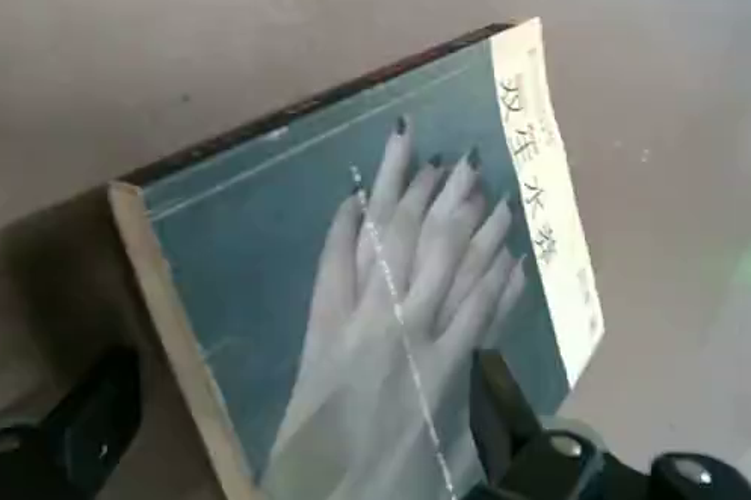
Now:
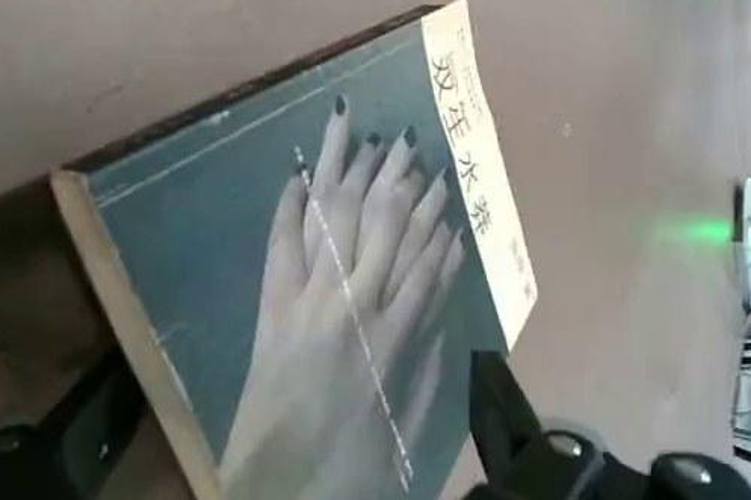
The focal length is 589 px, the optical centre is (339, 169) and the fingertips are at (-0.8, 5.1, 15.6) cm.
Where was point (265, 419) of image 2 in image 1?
[306, 438]
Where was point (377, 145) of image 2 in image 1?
[438, 167]
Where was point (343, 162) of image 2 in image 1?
[402, 183]
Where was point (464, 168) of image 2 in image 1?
[530, 193]
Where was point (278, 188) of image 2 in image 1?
[333, 207]
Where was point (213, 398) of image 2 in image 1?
[254, 414]
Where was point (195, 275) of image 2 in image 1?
[244, 292]
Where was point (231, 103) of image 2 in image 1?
[290, 119]
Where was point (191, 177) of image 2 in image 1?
[246, 193]
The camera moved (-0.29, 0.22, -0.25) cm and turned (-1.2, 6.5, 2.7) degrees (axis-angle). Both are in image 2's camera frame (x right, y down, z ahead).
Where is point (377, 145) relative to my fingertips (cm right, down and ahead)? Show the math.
Match in image 1: (438, 167)
Lens distortion: small
Without the rotation = (438, 167) rotated by (1.2, -6.5, -2.7) degrees = (370, 152)
Parallax in x = 370 - 377 = -7 px, too small to triangulate
Depth by eye: about 20.7 cm
Right of the camera = (x - centre x) * depth / focal length = (377 - 339) * 20.7 / 589 = 1.3 cm
Down from the camera = (y - centre y) * depth / focal length = (145 - 169) * 20.7 / 589 = -0.8 cm
Offset = (right, down, depth) - fingertips = (1.3, -0.8, 20.7) - (-0.8, 5.1, 15.6) = (2.1, -5.9, 5.1) cm
Is that point where the fingertips would close? no
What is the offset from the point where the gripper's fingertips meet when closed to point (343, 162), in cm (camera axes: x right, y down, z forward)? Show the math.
Match in image 1: (402, 183)
Lens distortion: small
Without the rotation = (402, 183) rotated by (1.2, -6.5, -2.7) degrees = (335, 169)
Parallax in x = 335 - 343 = -8 px, too small to triangulate
Depth by eye: about 19.0 cm
Right of the camera = (x - centre x) * depth / focal length = (343 - 339) * 19.0 / 589 = 0.1 cm
Down from the camera = (y - centre y) * depth / focal length = (162 - 169) * 19.0 / 589 = -0.2 cm
Offset = (right, down, depth) - fingertips = (0.1, -0.2, 19.0) - (-0.8, 5.1, 15.6) = (0.9, -5.3, 3.4) cm
Is that point where the fingertips would close? no
